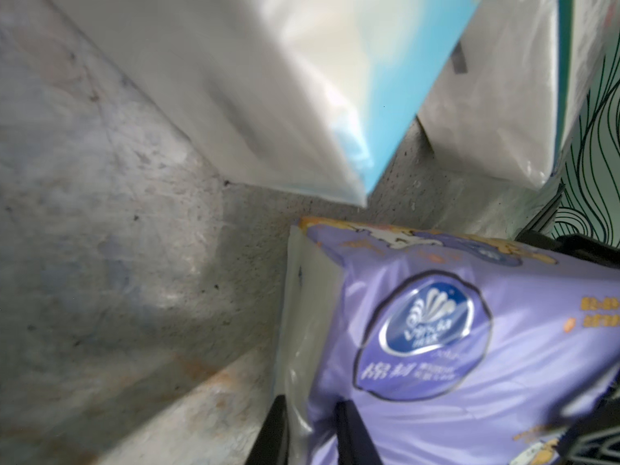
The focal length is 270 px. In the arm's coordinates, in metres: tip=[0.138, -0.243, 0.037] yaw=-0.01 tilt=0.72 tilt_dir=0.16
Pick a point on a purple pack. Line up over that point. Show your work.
Purple pack: pixel (473, 337)
Spot straight below the gripper: (260, 353)
Error right in the image ≈ 0.046 m
Error up in the image ≈ 0.022 m
Image right, in the arm's axes = (cos(yaw), sin(yaw)) = (cos(-0.01), sin(-0.01)) = (1.000, -0.010)
Image up, in the arm's axes = (-sin(yaw), cos(yaw)) = (0.010, 1.000)
Move = error right × image right + error up × image up = 0.046 × (1.000, -0.010) + 0.022 × (0.010, 1.000) = (0.046, 0.022) m
Target = tip + move = (0.138, -0.243) + (0.046, 0.022) = (0.184, -0.221) m
Distance to move = √(0.046² + 0.022²) = 0.051 m
Lined up before the move (within 0.02 m)? 0.051 ≥ 0.02, so no
